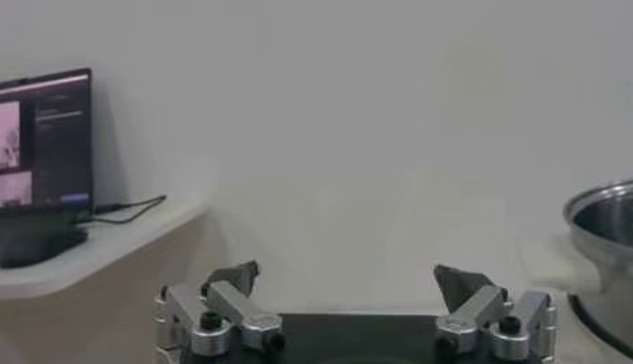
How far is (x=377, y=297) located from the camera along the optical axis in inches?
29.93

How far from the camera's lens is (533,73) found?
0.651m

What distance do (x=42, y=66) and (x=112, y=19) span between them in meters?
0.178

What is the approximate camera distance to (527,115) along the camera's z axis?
66.2cm

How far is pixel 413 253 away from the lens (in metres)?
0.737

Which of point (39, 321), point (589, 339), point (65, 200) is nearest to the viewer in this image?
point (589, 339)

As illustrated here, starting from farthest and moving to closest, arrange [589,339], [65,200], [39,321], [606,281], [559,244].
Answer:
1. [39,321]
2. [65,200]
3. [559,244]
4. [589,339]
5. [606,281]

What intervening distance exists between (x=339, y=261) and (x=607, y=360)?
47.7 cm

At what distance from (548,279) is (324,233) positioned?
1.526 ft

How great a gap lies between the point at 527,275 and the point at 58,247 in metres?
0.520

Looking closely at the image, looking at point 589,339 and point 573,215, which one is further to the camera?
point 573,215

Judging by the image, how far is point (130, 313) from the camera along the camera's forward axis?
891 millimetres

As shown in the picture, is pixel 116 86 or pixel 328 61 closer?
pixel 328 61

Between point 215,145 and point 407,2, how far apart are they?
398 mm

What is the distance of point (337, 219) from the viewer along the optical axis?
2.496 feet

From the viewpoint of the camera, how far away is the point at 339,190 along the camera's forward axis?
2.469 feet

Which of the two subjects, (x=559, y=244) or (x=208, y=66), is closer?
(x=559, y=244)

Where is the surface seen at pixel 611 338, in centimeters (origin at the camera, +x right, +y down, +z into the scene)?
(20.7, 10.9, 31.4)

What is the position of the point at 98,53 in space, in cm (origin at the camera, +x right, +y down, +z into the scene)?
(-39.9, -23.6, 83.0)

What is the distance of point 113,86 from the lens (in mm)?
831

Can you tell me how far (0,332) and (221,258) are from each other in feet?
1.791

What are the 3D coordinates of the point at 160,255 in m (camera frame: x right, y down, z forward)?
(-0.288, 0.136, 0.855)

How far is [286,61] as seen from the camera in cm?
74.3
